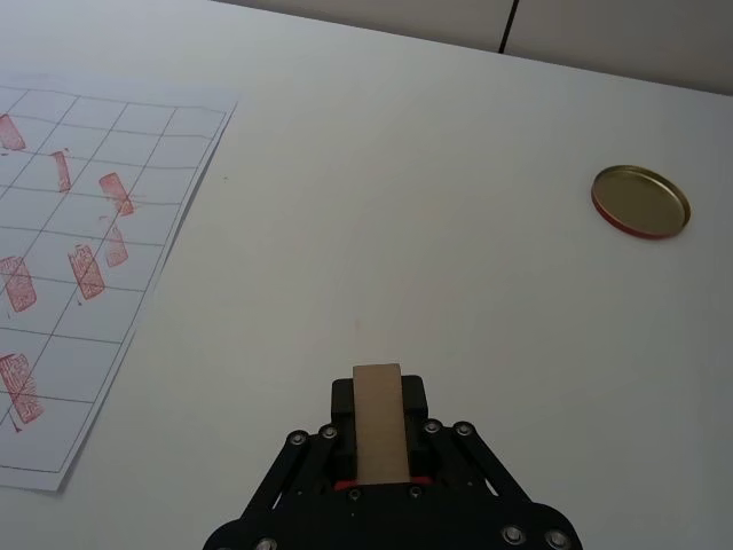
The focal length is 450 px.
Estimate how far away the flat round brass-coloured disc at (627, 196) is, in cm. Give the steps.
Actual size ≈ 6.5 cm
Opposite edges: (595, 180), (686, 225)
Size in pixels = √((686 - 595)² + (225 - 180)²) = 102 px
Depth = focal length × actual size / size in pixels = 450 × 6.5 / 102 = 28.7 cm
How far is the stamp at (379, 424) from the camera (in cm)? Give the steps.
Actual size ≈ 1.7 cm
Opposite edges: (355, 425), (405, 423)
Size in pixels = √((405 - 355)² + (425 - 423)²) = 50 px
Depth = focal length × actual size / size in pixels = 450 × 1.7 / 50 = 15.3 cm
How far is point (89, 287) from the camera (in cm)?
25.8
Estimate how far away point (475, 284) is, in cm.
27.3
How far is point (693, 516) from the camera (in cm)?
21.1
